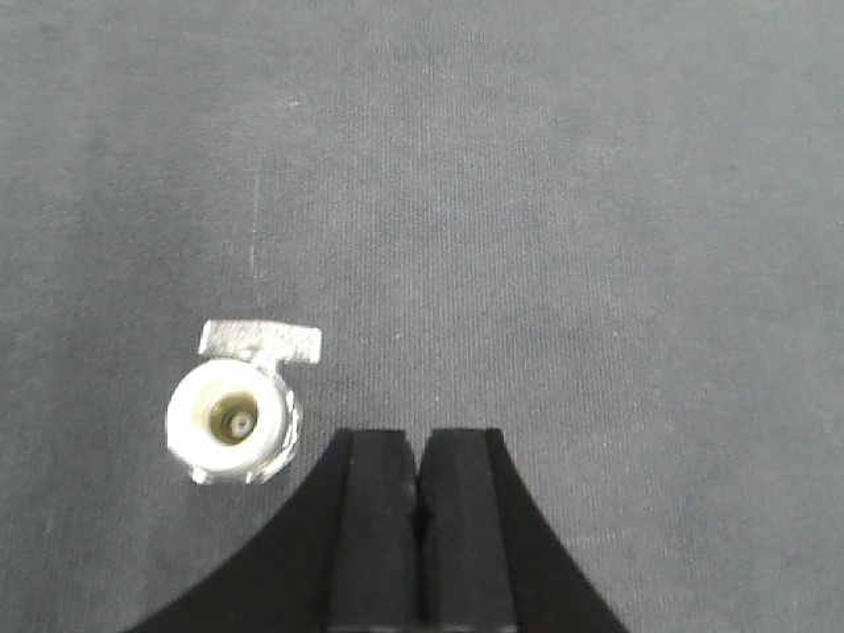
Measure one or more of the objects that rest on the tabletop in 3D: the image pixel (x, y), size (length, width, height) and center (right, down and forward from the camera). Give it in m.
1. white metal valve: [234, 417]; [0.062, 0.046, 0.089]; [-0.067, 0.034, 0.261] m

